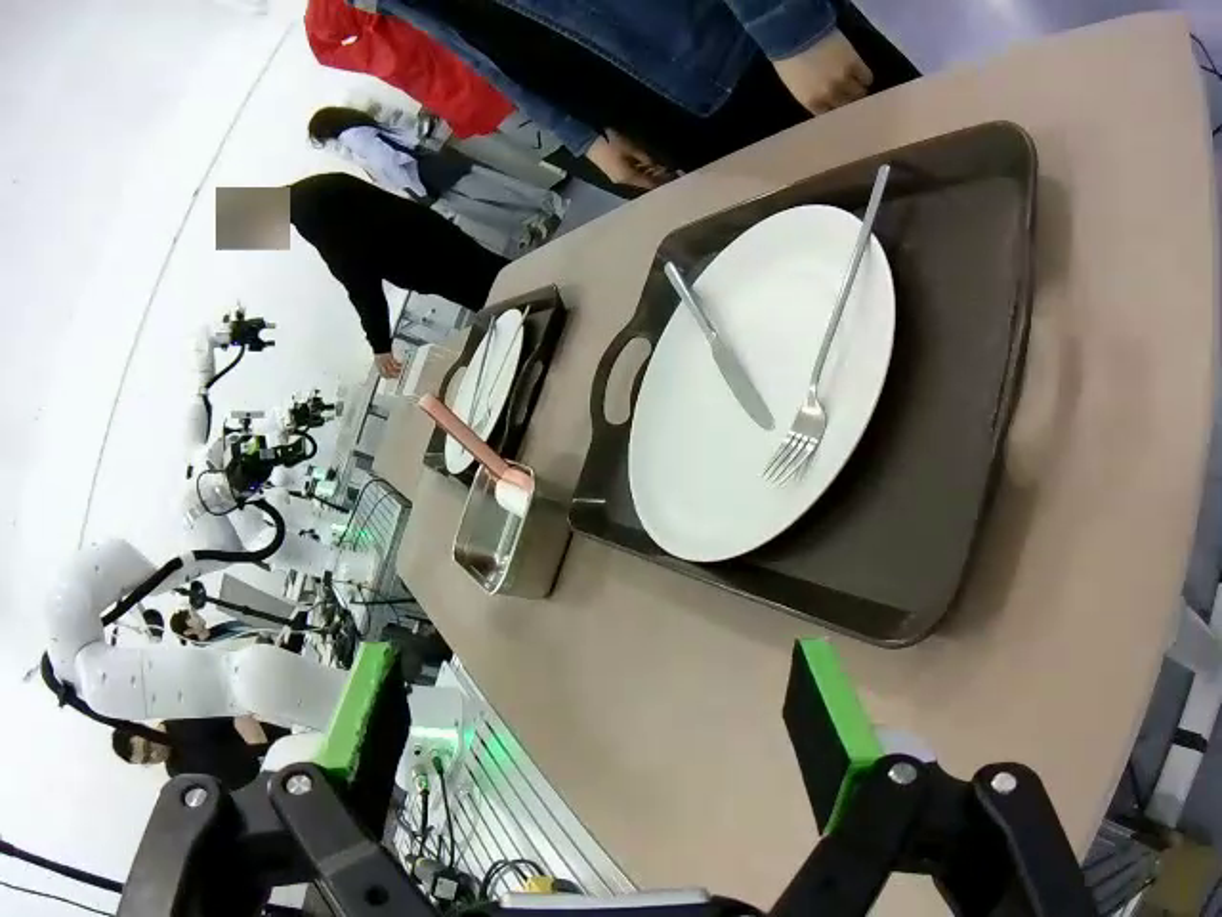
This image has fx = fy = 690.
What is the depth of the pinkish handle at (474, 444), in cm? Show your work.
Actual size ≈ 11.2 cm
Edges: (422, 396), (506, 474)
Size in pixels = √((506 − 422)² + (474 − 396)²) = 115 px
Depth = focal length × actual size / size in pixels = 690 × 11.2 / 115 = 67.2 cm
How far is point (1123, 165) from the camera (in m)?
0.26
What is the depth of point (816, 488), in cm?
38.1
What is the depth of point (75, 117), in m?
3.23
